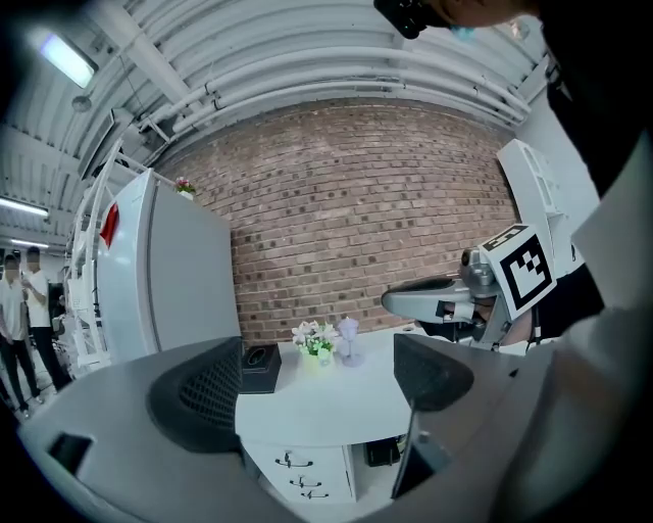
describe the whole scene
A fisheye view past two gripper jaws shows a white desk with drawers, with flowers and a black box-like item on top, in front of a brick wall. A big pale fridge-like cabinet stands on the left with two people standing further back, and a gray device with a marker cube is on the right. The ceiling is white with exposed pipes and lights, and part of a person shows at the top right.
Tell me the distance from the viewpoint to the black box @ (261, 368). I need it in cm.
40.8 cm.
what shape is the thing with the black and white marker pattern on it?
It's roughly a cube, with flat square faces.
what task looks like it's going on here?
No clear task is visible; the gripper is open and facing a white desk without holding anything.
